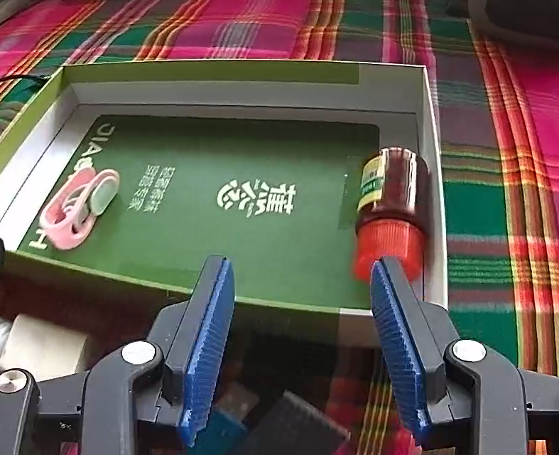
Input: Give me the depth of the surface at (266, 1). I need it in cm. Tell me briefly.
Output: 37.0 centimetres, roughly.
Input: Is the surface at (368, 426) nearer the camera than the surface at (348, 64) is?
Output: Yes.
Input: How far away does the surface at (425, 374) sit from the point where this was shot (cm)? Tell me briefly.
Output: About 7.5 centimetres.
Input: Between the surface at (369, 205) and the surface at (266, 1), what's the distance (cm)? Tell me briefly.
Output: My estimate is 27.8 centimetres.
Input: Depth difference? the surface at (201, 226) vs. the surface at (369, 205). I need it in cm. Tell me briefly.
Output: 3.4 centimetres more distance.
